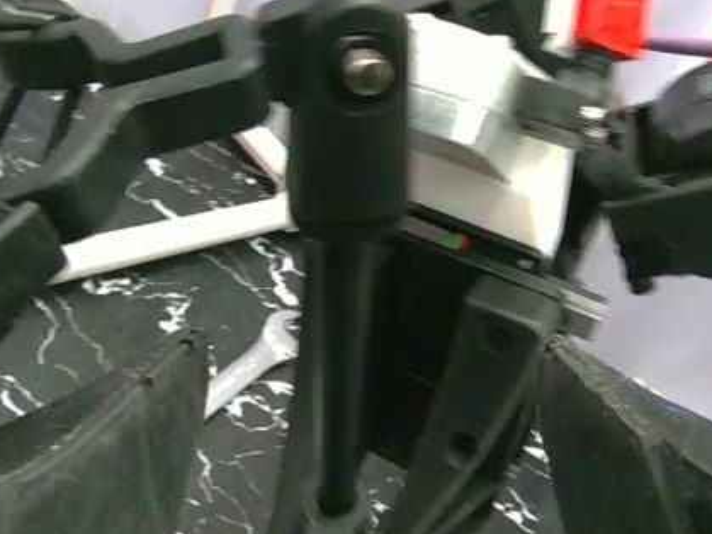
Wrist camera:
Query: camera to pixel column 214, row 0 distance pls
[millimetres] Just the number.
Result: 652
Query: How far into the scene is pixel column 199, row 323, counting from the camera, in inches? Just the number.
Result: 20.1
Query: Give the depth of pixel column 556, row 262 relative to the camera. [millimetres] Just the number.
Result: 209
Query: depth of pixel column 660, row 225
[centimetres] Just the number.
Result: 22.4
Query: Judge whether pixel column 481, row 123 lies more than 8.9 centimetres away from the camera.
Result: yes
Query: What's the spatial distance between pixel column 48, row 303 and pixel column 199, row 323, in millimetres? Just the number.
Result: 97
